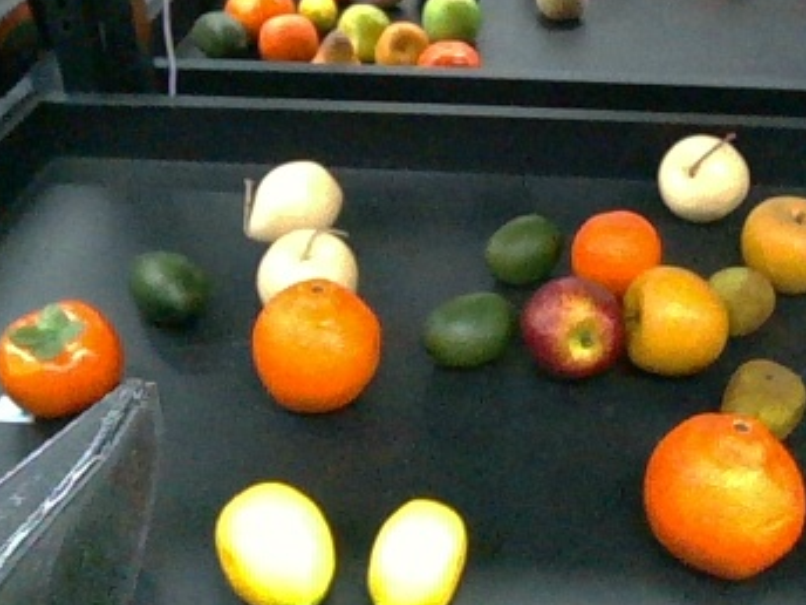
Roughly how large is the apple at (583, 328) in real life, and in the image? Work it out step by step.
Physical span ~ 8.0 cm
Opposite edges: (521, 328), (624, 328)
Span in the image = 624 - 521 = 103 px
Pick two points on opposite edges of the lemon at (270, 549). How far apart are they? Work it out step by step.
Physical span ~ 7.0 cm
Opposite edges: (216, 549), (333, 549)
Span in the image = 333 - 216 = 117 px
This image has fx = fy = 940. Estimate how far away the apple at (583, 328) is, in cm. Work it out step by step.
Depth = focal length * physical span / span in the image = 940 * 8.0 / 103 = 73.0 cm
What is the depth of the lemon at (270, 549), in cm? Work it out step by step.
Depth = focal length * physical span / span in the image = 940 * 7.0 / 117 = 56.2 cm
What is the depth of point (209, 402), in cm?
72.8
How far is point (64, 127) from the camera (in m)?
1.049
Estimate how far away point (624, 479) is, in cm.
65.6
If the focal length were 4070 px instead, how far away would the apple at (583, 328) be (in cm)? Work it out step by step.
Depth = focal length * physical span / span in the image = 4070 * 8.0 / 103 = 316.1 cm
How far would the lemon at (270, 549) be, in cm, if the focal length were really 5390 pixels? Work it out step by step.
Depth = focal length * physical span / span in the image = 5390 * 7.0 / 117 = 322.5 cm
